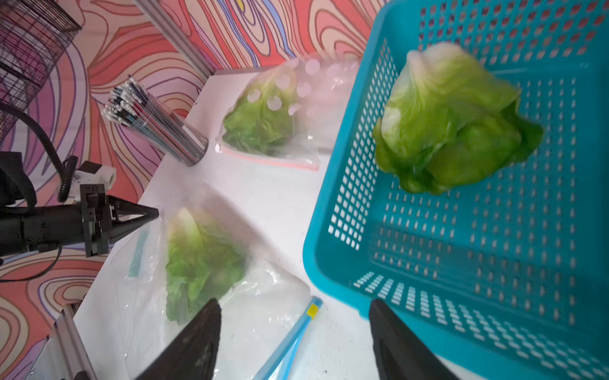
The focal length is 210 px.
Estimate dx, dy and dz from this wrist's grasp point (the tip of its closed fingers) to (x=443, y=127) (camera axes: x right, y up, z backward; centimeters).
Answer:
(13.7, 10.4, -10.0)

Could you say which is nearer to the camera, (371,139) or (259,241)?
(371,139)

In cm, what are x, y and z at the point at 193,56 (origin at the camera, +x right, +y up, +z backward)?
(-30.5, 37.8, -64.7)

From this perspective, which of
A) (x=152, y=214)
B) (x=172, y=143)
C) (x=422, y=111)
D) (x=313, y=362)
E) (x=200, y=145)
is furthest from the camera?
(x=200, y=145)

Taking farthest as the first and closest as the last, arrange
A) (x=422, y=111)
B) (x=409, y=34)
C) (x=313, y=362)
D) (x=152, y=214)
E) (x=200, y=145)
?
(x=200, y=145) > (x=152, y=214) > (x=409, y=34) > (x=313, y=362) > (x=422, y=111)

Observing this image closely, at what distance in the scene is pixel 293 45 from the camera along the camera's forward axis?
0.483 meters

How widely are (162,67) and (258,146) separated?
0.488 metres

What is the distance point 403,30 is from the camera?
0.289 m

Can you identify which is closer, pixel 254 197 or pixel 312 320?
pixel 312 320

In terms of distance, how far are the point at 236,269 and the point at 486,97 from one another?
0.358m

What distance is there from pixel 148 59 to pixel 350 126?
0.629m

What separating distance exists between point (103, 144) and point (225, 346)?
54.7 centimetres

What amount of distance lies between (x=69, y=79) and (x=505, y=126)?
2.486ft

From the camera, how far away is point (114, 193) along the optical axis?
579 millimetres

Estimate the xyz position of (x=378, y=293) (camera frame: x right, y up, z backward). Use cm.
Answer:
(7.3, -8.3, -18.4)

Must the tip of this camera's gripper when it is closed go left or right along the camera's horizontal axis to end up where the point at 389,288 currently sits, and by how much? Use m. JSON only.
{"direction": "right", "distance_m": 0.092}

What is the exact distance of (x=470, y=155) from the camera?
207mm

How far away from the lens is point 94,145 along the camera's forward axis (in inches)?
20.71

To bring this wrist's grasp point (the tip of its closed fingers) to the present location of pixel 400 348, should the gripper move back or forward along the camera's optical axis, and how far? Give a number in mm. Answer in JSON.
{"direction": "back", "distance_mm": 26}

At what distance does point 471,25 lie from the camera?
265 mm

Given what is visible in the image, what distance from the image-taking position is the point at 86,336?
46.2 cm

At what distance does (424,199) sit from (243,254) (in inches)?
10.96

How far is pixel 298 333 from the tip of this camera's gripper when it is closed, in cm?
22.0

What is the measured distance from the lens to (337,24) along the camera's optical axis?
1.325ft

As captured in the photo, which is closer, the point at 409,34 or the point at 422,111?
the point at 422,111

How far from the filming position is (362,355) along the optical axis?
24.1 centimetres

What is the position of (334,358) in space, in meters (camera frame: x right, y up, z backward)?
(0.048, -0.186, -0.251)
